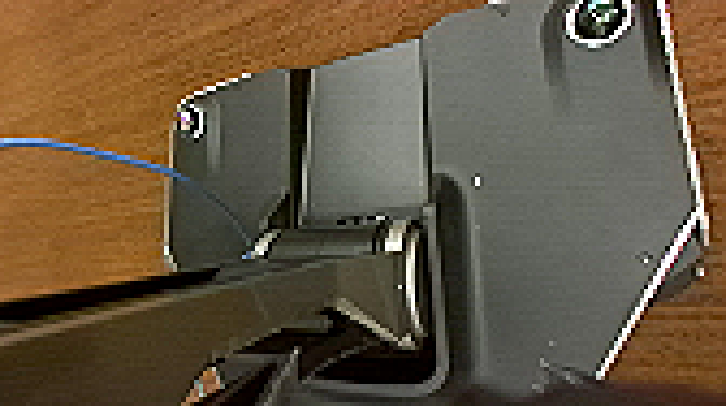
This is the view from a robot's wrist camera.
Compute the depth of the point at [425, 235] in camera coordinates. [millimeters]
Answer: 383
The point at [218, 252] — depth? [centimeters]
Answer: 55.9
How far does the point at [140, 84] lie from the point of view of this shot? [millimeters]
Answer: 930
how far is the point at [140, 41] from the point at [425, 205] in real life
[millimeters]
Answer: 893
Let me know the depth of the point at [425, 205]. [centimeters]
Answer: 44.3
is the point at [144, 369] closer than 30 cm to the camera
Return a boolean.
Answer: true
